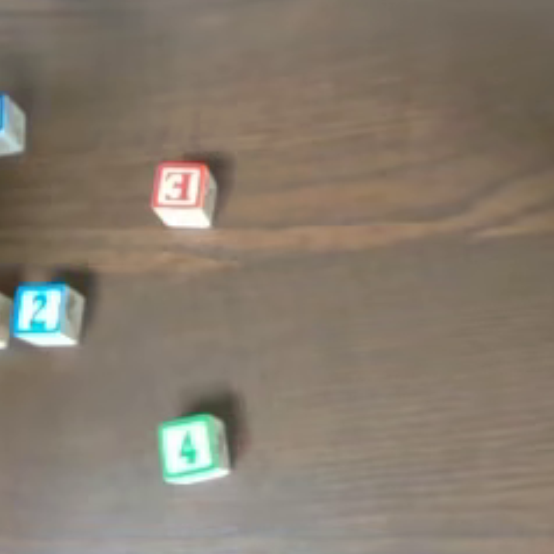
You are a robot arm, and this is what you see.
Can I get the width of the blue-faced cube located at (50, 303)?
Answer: around 3.8 centimetres
